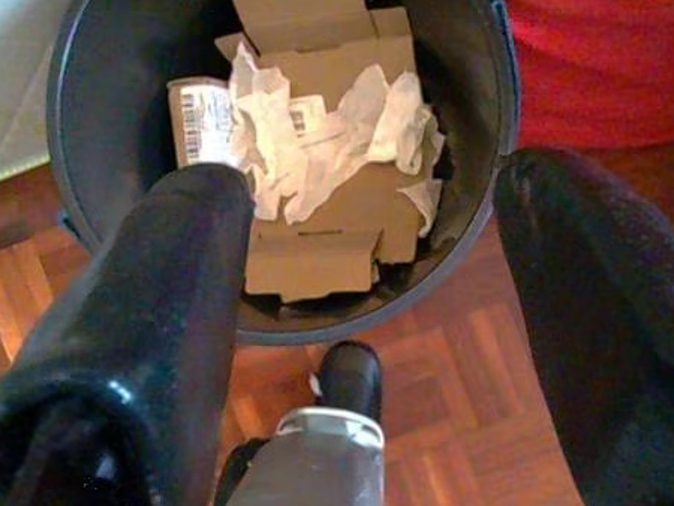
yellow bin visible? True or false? false
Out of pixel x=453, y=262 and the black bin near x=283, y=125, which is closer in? pixel x=453, y=262
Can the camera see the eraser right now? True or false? false
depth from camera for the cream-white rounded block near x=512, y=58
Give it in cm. not in view
